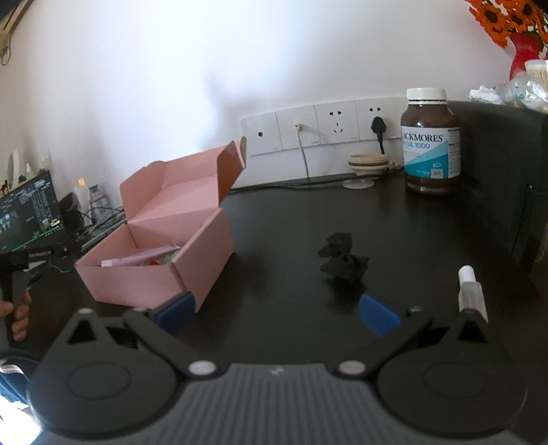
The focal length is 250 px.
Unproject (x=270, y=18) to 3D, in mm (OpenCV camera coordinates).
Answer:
(-14, -464, 398)

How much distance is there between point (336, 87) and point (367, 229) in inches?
13.11

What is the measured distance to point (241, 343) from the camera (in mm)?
182

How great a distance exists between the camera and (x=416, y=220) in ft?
0.931

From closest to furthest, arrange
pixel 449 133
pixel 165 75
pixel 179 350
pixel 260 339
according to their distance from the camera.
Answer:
1. pixel 179 350
2. pixel 260 339
3. pixel 449 133
4. pixel 165 75

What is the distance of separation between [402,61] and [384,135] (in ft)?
0.568

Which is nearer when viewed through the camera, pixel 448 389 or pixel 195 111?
pixel 448 389

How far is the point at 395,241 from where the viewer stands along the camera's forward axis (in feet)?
0.847

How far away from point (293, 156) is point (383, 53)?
12.11 inches

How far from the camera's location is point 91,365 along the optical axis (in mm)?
46

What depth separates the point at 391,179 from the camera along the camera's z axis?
0.430 meters

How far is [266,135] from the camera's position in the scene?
52.9 cm

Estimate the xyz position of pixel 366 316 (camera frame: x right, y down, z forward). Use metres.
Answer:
(0.043, 0.039, 0.110)

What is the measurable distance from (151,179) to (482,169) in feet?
1.746

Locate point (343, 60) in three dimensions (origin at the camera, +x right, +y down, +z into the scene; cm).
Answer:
(13.7, -35.4, 41.6)

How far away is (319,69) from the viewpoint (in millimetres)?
438

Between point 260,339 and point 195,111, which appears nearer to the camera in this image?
point 260,339

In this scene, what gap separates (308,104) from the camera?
48.0 cm

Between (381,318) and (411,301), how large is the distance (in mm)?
106

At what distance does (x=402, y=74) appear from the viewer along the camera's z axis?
39.6 cm

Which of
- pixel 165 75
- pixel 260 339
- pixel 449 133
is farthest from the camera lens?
pixel 165 75

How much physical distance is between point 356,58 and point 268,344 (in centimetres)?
52.5
